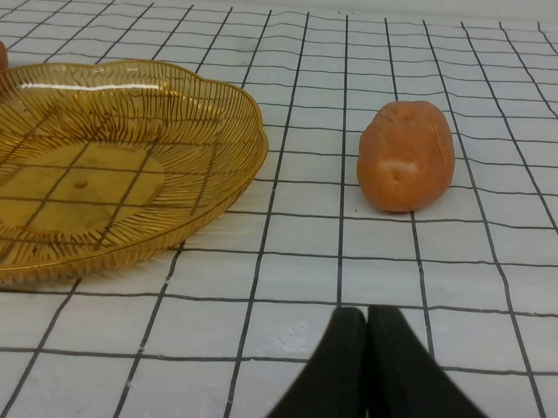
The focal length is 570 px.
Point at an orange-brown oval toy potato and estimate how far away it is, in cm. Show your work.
Location: (405, 155)
Edges: (358, 156), (454, 156)
Size in pixels = 454 - 358 = 96 px
Actual size ≈ 6.3 cm
Depth = focal length * actual size / size in pixels = 570 * 6.3 / 96 = 37.4 cm
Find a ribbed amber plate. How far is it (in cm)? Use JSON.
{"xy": [76, 165], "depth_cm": 40.6}
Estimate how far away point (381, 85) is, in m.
0.56
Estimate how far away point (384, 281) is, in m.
0.33
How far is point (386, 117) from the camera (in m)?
0.38
